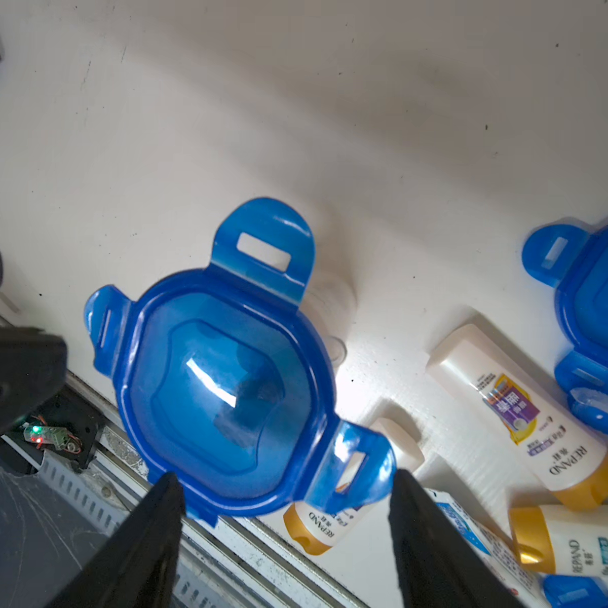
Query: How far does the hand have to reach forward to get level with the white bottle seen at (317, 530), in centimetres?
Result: 9.3 centimetres in the pointing direction.
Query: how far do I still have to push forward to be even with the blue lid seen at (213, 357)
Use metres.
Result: That'd be 0.030 metres.
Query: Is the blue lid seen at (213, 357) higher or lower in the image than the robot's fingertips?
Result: The blue lid seen at (213, 357) is higher in the image.
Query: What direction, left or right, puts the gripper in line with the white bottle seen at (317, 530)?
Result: I'm going with right.
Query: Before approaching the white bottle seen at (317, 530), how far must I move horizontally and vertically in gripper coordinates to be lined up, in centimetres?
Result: It's 2.7 centimetres right and 17.2 centimetres down in the gripper's frame.
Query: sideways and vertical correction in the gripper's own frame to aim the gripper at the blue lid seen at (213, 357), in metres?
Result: To center the blue lid seen at (213, 357) on the tool axis, the gripper moves 0.023 metres left and 0.020 metres up.
